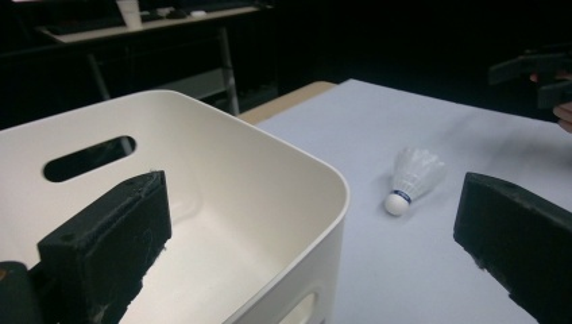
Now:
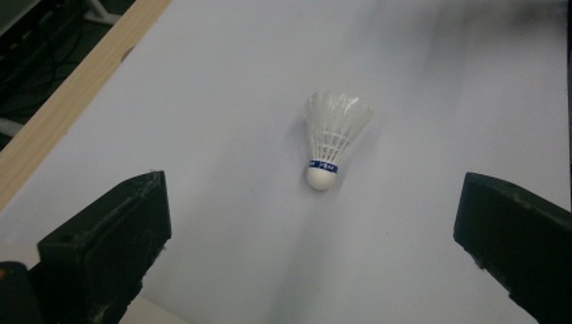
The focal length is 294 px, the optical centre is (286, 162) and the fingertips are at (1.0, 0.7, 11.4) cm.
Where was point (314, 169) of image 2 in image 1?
[394, 196]
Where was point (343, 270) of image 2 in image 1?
[402, 271]
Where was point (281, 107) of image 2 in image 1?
[373, 165]
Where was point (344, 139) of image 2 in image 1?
[421, 182]
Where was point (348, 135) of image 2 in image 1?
[425, 181]
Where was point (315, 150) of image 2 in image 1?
[396, 184]
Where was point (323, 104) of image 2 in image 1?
[410, 154]
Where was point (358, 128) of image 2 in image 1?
[433, 181]
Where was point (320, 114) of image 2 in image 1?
[406, 160]
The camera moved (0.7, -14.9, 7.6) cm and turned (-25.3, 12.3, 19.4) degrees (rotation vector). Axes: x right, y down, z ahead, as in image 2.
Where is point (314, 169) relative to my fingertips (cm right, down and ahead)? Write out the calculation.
Match in image 1: (394, 196)
Lens distortion: small
Without the rotation = (394, 196) rotated by (25.3, -12.3, -19.4) degrees = (315, 37)
Shift in y = 37 - 169 = -132 px
Pixels from centre = 37 - 162 = -125 px
Depth = (focal length · move down - pixels from centre · move ahead) / shift = (294 · (-14.9) - (-125) · 7.6) / (-132) = (-4380.6 - (-950)) / (-132) = -3430.6 / (-132) = 26.0 cm
Right of the camera = (x - centre x) · depth / focal length = (314 - 286) · 26.0 / 294 = 2.5 cm
Down from the camera = (y - centre y) · depth / focal length = (169 - 162) · 26.0 / 294 = 0.6 cm
From the fingertips = (right, down, depth) - fingertips = (2.5, 0.6, 26.0) - (1.0, 0.7, 11.4) = (1.5, -0.1, 14.6) cm
Between the fingers? no
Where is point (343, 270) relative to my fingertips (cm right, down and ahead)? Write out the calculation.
Match in image 1: (402, 271)
Lens distortion: small
Without the rotation = (402, 271) rotated by (25.3, -12.3, -19.4) degrees = (337, 106)
Shift in y = 106 - 270 = -164 px
Pixels from centre = 106 - 162 = -56 px
Depth = (focal length · move down - pixels from centre · move ahead) / shift = (294 · (-14.9) - (-56) · 7.6) / (-164) = (-4380.6 - (-425.6)) / (-164) = -3955 / (-164) = 24.1 cm
Right of the camera = (x - centre x) · depth / focal length = (343 - 286) · 24.1 / 294 = 4.7 cm
Down from the camera = (y - centre y) · depth / focal length = (270 - 162) · 24.1 / 294 = 8.9 cm
From the fingertips = (right, down, depth) - fingertips = (4.7, 8.9, 24.1) - (1.0, 0.7, 11.4) = (3.7, 8.2, 12.7) cm
Between the fingers? no
